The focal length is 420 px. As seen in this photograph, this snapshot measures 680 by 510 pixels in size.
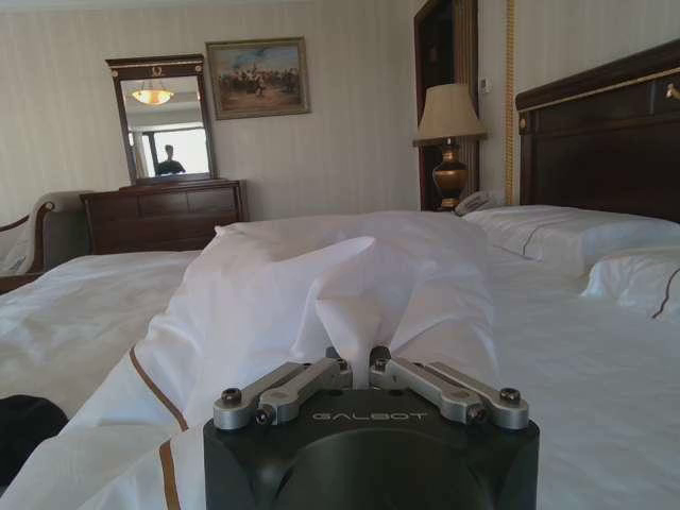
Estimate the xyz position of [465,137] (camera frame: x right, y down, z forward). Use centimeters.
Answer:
(74.7, -68.2, 236.7)

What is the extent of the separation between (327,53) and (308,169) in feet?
3.220

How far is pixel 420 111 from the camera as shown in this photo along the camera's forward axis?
3.609 meters

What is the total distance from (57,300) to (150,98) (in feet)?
9.125

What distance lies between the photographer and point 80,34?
3264mm

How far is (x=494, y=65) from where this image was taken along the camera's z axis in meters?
2.308

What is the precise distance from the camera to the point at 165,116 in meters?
3.419

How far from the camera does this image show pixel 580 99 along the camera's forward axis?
63.74 inches

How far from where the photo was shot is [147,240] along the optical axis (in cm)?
316.2

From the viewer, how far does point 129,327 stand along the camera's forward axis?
873 millimetres

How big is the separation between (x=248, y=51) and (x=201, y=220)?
1.474 meters

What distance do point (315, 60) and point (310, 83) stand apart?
0.193m

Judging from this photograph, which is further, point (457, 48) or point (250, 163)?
point (250, 163)

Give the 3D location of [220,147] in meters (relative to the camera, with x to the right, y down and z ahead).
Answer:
(-0.980, -0.943, 3.561)

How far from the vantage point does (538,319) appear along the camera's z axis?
0.865m

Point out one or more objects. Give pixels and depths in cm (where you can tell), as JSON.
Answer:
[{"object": "white duvet", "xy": [351, 276]}, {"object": "T-shirt", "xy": [19, 430], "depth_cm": 48.7}]

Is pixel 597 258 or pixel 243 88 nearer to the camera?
pixel 597 258

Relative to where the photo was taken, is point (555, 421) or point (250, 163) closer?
point (555, 421)
